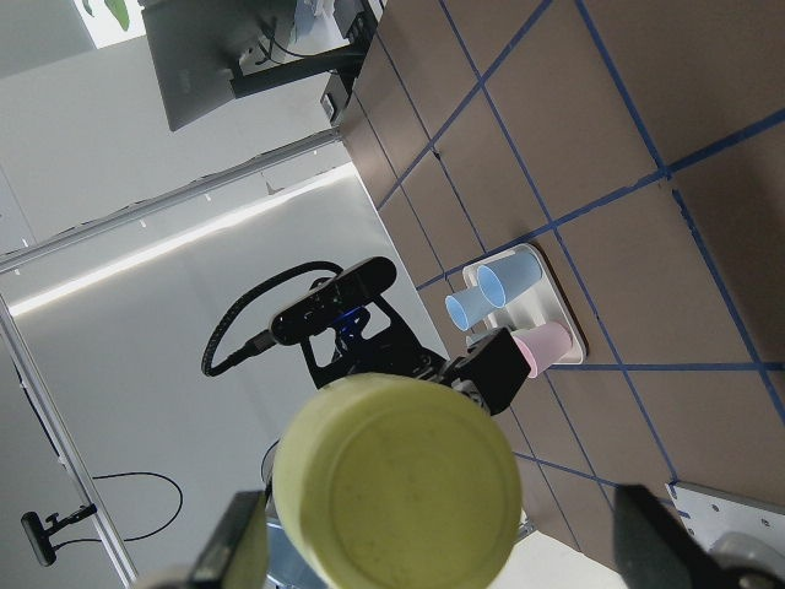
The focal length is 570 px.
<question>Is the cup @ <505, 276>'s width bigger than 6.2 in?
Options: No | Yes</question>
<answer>No</answer>
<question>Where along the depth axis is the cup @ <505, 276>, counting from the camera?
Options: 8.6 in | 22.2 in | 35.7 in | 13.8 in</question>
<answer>35.7 in</answer>
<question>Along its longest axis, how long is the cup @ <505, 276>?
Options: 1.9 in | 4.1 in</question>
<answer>4.1 in</answer>
